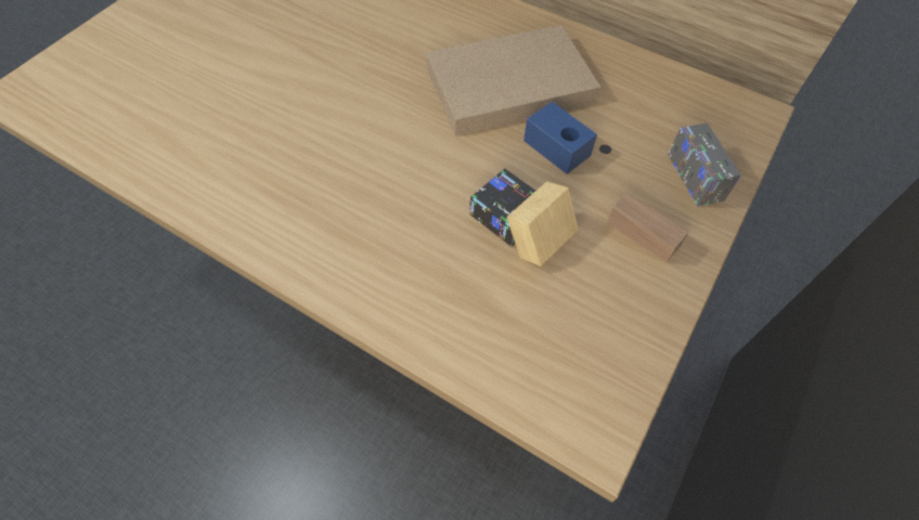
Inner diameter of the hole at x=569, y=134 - 2.8 cm
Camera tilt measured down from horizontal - 58°
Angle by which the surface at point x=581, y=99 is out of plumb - 0°
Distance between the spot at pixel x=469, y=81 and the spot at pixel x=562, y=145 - 19.5 cm
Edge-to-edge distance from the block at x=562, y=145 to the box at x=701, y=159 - 11.9 cm
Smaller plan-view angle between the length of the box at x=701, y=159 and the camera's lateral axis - 75°
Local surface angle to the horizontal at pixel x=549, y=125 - 0°
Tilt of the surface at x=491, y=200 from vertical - 90°
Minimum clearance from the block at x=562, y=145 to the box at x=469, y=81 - 1.7 cm
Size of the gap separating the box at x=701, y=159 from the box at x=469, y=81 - 14.6 cm
